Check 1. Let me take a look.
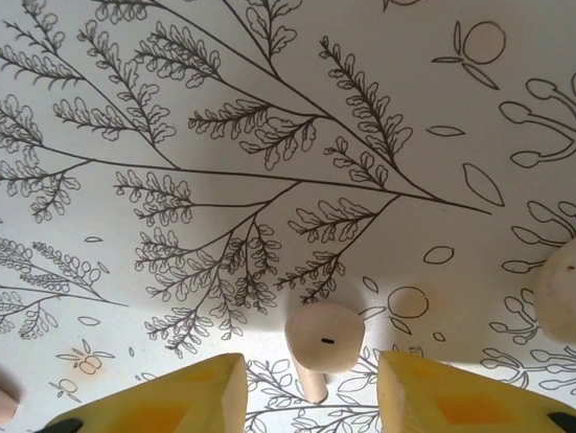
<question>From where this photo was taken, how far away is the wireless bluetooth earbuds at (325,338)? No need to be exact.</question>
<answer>90 mm</answer>
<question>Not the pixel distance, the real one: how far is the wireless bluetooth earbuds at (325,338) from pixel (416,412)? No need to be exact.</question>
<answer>29 mm</answer>
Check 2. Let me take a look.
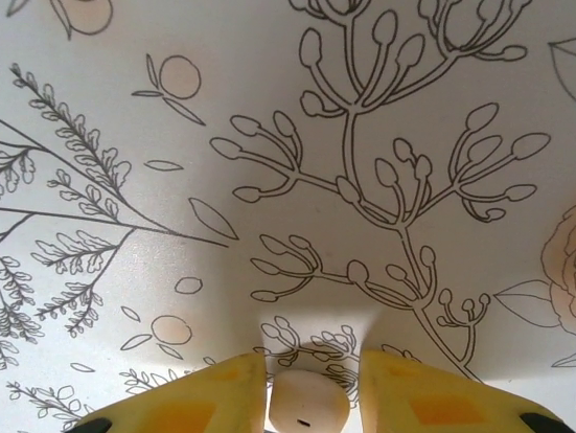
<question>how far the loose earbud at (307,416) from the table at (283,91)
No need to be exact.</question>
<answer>65 mm</answer>
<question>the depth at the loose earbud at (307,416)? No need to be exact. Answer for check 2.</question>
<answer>85 mm</answer>
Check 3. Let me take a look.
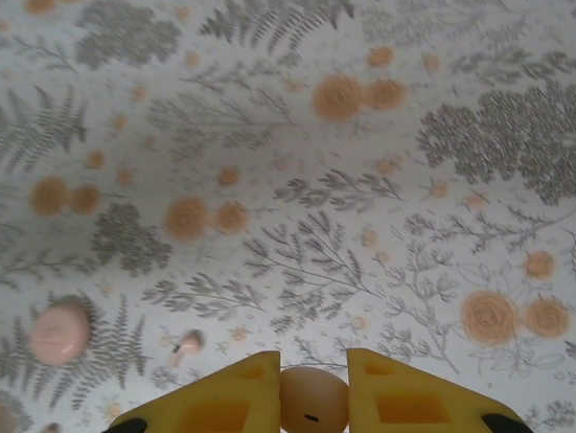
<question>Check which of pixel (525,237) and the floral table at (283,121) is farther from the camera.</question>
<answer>the floral table at (283,121)</answer>
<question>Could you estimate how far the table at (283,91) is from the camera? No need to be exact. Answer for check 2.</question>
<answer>65 mm</answer>
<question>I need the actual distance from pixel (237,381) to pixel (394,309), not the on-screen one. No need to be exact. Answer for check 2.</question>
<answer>34 mm</answer>
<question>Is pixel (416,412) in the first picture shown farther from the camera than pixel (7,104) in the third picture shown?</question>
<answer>no</answer>
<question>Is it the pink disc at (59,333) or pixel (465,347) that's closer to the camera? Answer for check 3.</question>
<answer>pixel (465,347)</answer>
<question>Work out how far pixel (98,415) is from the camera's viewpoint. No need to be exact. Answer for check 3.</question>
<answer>341 mm</answer>
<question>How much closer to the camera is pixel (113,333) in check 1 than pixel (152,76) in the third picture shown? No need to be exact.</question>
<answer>296 mm</answer>
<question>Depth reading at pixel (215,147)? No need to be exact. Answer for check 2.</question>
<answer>71 mm</answer>
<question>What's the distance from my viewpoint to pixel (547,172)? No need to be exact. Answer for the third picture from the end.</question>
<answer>73 mm</answer>
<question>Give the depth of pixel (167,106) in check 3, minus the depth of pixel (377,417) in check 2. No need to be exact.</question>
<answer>328 mm</answer>
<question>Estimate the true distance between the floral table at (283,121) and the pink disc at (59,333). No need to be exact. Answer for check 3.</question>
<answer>261 mm</answer>
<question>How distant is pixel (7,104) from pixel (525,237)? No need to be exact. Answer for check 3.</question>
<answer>518 mm</answer>
